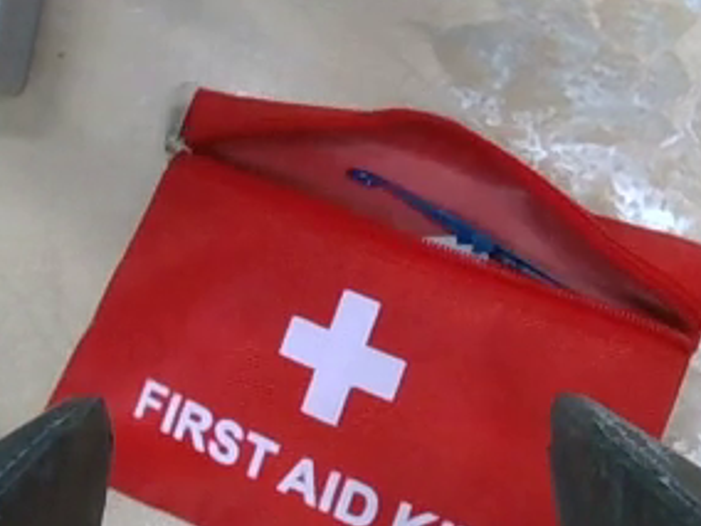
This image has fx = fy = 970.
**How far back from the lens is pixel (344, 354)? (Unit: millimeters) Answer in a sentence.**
From the viewpoint of this photo, pixel (344, 354) is 269 millimeters away.

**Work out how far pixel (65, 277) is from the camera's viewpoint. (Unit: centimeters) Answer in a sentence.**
The distance from the camera to pixel (65, 277) is 34.5 centimeters.

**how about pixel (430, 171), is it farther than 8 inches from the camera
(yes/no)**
yes

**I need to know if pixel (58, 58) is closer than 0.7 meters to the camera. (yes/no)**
yes

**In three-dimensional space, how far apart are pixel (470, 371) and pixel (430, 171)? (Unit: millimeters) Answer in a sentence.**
The distance separating pixel (470, 371) and pixel (430, 171) is roughly 76 millimeters.

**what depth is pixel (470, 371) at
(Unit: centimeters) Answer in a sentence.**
Pixel (470, 371) is at a depth of 25.8 centimeters.

